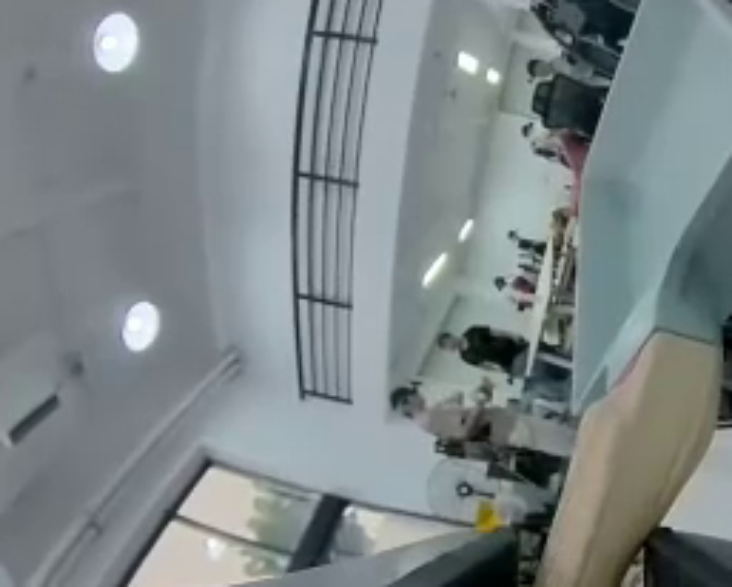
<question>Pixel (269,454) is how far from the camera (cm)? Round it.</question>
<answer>518</answer>
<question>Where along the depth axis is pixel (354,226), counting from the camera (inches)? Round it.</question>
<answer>188</answer>
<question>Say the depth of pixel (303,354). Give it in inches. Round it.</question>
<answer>225</answer>
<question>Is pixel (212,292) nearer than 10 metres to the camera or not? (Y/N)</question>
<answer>Y</answer>
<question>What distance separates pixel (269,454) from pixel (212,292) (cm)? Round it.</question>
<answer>209</answer>
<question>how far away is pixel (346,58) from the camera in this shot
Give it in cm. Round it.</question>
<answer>416</answer>
